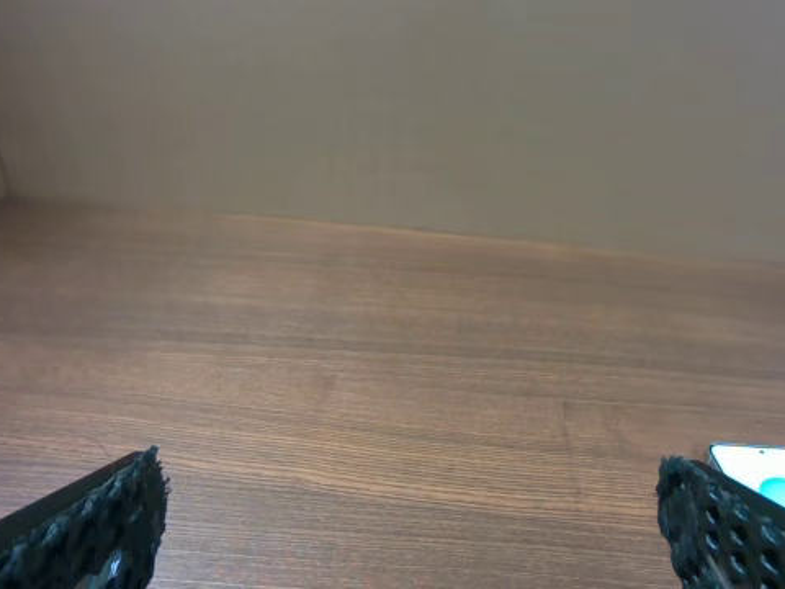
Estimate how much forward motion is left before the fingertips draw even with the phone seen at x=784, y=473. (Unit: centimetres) 17.3 cm
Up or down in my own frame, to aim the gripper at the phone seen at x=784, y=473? Down
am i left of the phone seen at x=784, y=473 Yes
